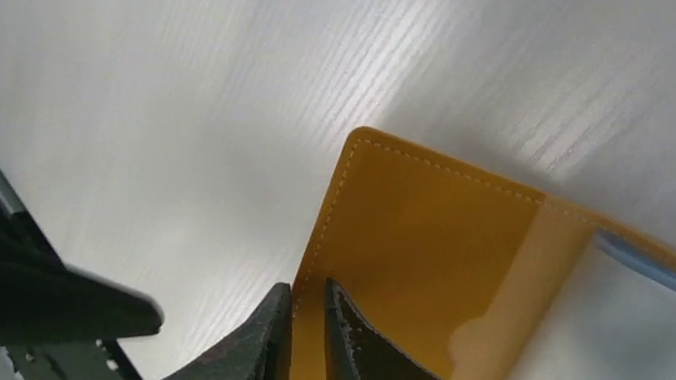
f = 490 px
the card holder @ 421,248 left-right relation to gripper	right
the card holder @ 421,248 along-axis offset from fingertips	0.6 cm
